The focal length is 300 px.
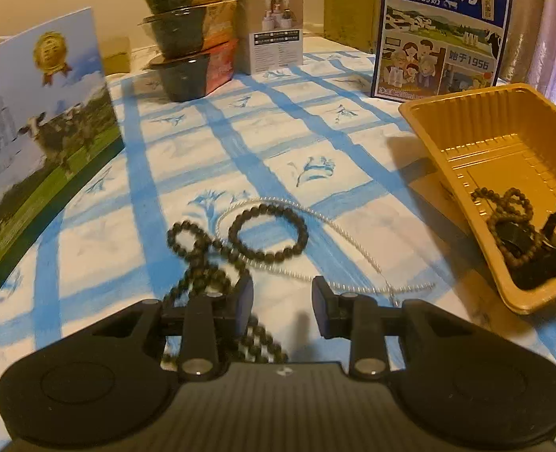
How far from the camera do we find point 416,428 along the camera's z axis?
4.0cm

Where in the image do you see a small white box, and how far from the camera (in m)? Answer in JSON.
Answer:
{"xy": [276, 34], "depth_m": 0.509}

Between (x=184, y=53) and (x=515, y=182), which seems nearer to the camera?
(x=515, y=182)

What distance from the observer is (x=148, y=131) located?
38.1cm

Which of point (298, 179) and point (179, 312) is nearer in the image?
point (179, 312)

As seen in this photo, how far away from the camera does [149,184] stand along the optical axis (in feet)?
0.951

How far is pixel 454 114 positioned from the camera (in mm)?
295

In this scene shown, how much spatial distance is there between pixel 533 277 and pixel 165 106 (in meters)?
0.534

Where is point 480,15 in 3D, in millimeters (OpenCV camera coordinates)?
(321, -327, 290)

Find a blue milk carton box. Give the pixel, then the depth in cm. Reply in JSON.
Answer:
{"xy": [442, 31], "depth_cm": 33.6}

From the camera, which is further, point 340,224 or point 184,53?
point 184,53

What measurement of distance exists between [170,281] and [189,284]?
0.017m

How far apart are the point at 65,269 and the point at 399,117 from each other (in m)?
0.463

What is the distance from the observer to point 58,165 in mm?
251

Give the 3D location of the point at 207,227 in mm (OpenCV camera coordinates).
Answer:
(-60, 1, 247)

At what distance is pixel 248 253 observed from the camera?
0.732 feet

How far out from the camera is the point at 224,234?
24.1 cm

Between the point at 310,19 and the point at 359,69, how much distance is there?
71.2cm

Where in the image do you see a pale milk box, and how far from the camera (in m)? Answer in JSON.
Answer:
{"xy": [35, 137], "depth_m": 0.211}

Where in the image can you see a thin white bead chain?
[331,228]

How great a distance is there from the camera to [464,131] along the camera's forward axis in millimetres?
305

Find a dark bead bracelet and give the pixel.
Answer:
[268, 232]

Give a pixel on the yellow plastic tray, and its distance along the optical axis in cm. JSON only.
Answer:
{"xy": [442, 125], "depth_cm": 30.5}
